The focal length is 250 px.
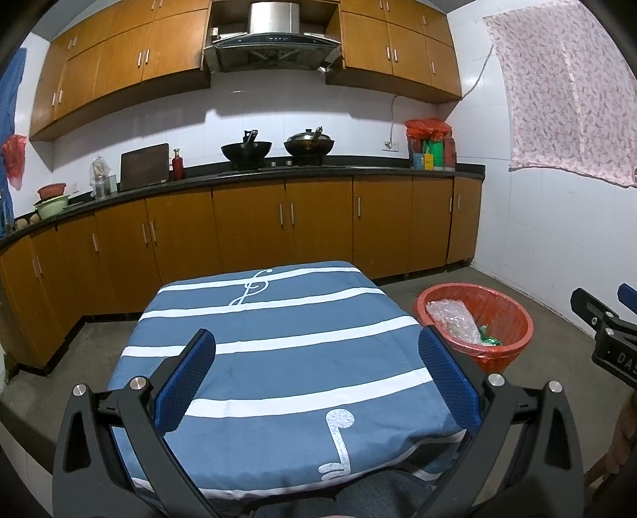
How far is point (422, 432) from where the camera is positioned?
21.0cm

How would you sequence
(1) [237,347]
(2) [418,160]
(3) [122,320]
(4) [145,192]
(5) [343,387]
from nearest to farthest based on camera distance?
(5) [343,387] < (1) [237,347] < (4) [145,192] < (3) [122,320] < (2) [418,160]

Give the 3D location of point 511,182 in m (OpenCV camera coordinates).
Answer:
(1.380, -0.544, 1.274)

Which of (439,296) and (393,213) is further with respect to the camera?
(393,213)

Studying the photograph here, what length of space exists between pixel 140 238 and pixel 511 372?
192.6cm

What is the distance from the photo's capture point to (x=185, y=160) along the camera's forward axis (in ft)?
4.839

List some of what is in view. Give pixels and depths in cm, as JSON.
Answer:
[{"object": "striped blue cloth", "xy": [279, 359], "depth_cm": 34.4}]

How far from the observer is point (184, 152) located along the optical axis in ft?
4.776

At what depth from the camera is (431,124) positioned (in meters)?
1.680

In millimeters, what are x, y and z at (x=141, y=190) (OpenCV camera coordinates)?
(-914, -352, 992)

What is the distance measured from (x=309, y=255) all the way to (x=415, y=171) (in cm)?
83.1

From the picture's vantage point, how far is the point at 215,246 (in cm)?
120.6

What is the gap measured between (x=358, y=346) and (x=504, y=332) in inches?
15.58

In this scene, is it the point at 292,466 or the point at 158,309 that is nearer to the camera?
the point at 292,466

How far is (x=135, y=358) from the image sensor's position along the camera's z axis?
311 millimetres

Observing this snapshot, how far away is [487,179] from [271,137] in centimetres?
167.2

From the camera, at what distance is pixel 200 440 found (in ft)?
0.648

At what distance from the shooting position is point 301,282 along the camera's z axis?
0.590 m
